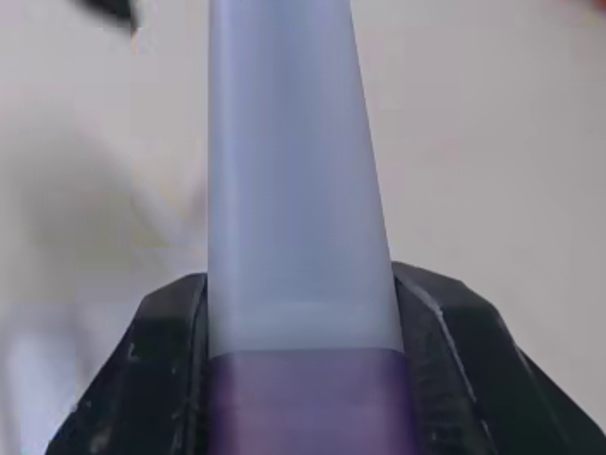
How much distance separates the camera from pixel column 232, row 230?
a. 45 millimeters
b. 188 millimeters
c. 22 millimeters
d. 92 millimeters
d
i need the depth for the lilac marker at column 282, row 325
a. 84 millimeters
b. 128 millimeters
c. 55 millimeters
a
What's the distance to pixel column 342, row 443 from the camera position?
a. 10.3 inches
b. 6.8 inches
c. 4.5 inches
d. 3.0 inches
d
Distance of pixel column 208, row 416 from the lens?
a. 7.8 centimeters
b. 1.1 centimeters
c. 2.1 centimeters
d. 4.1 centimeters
a
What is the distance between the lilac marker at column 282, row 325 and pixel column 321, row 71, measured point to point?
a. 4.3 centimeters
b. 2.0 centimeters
a
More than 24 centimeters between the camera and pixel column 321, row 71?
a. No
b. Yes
a
